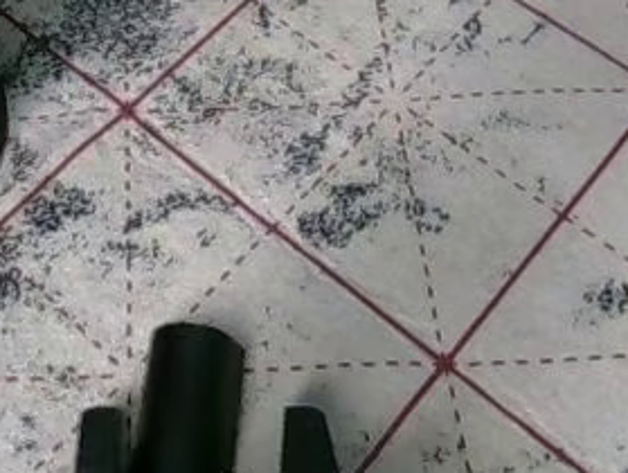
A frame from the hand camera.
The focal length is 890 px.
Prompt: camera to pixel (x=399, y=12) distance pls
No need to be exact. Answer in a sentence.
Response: Pixel (x=399, y=12) sits about 25 centimetres away.

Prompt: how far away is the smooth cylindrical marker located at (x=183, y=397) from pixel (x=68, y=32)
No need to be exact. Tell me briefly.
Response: Looks like 11 centimetres.

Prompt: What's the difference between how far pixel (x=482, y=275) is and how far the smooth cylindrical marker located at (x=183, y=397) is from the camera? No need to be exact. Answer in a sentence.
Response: The gap is 4 centimetres.

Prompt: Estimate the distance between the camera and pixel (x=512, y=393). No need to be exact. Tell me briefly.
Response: 21 centimetres from the camera.

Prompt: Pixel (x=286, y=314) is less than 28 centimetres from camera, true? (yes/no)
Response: Yes

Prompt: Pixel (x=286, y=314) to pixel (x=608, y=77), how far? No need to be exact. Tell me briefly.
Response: Estimated: 11 centimetres.

